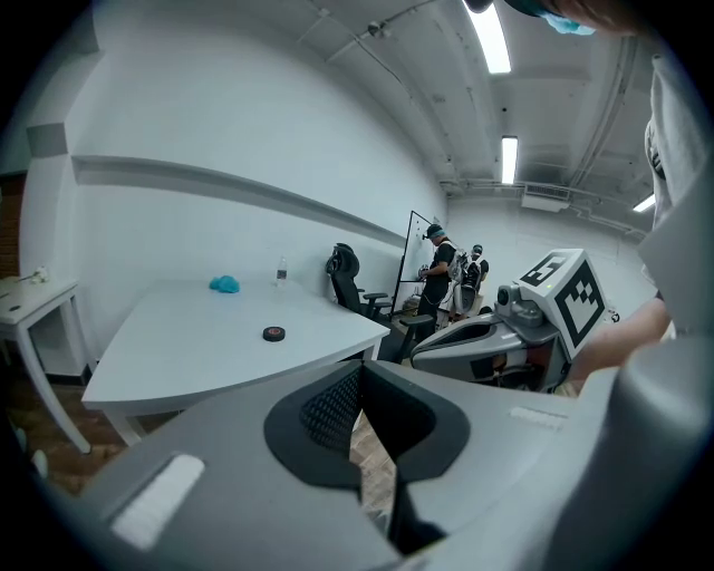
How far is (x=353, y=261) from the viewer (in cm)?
89.1

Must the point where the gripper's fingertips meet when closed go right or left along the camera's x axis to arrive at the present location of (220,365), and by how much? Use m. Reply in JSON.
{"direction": "left", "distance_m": 0.355}

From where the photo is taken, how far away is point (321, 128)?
1.171 metres

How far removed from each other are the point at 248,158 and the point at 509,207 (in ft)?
15.074

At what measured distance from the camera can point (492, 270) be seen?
323.0 centimetres

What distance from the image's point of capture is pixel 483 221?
10.671 feet

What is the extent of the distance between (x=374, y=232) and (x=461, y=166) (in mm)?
2385

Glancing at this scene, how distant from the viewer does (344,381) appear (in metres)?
0.082

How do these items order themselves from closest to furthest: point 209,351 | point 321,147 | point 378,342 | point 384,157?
point 209,351
point 378,342
point 321,147
point 384,157

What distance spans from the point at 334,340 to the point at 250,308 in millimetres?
426

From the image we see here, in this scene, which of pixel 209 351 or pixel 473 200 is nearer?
pixel 209 351

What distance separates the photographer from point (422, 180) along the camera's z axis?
2.563 meters

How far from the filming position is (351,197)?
161.2 centimetres

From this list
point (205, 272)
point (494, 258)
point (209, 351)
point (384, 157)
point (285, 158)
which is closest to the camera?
point (209, 351)

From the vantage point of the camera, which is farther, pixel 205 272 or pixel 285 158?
pixel 285 158

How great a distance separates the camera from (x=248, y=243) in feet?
3.729

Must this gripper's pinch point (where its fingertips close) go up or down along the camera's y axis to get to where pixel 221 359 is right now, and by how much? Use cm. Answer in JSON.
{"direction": "down", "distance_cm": 14.8}

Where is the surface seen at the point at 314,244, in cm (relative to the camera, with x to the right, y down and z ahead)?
(-44.0, -36.7, 157.4)

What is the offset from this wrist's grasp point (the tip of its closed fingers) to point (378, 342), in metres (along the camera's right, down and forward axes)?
(0.080, 0.225, 0.635)

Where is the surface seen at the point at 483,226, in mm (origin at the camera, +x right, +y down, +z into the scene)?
(2856, -1286, 3267)

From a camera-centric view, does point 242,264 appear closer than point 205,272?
No

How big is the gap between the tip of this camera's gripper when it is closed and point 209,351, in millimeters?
501

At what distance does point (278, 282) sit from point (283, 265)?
0.122 metres

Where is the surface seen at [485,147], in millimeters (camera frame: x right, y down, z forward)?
(1990, -2134, 1845)

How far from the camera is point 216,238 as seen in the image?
96.1 cm

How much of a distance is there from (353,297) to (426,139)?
8.997 feet

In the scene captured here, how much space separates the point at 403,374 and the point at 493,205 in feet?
15.100
